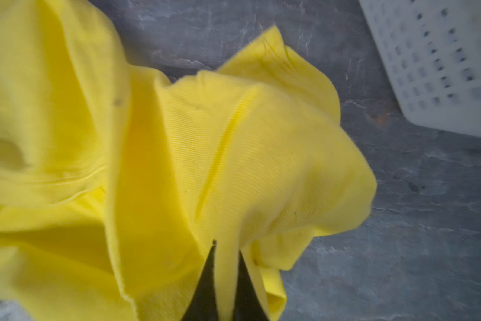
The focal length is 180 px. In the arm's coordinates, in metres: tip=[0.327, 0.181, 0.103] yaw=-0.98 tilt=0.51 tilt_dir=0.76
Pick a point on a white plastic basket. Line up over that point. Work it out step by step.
White plastic basket: pixel (425, 29)
Where the gripper would land: (222, 259)
Error right in the picture ≈ 0.134 m
Error up in the picture ≈ 0.132 m
Picture right, in the arm's axes = (cos(yaw), sin(yaw)) = (cos(-0.98), sin(-0.98)) = (0.557, -0.830)
Picture up, in the arm's axes = (-sin(yaw), cos(yaw)) = (0.830, 0.557)
Move = error right · picture right + error up · picture up = 0.134 · (0.557, -0.830) + 0.132 · (0.830, 0.557) = (0.184, -0.038) m
New position = tip + move = (0.327, 0.181) + (0.184, -0.038) = (0.511, 0.143) m
Distance to move = √(0.184² + (-0.038)²) = 0.188 m
Lined up before moving (within 0.02 m)? 0.188 ≥ 0.02, so no
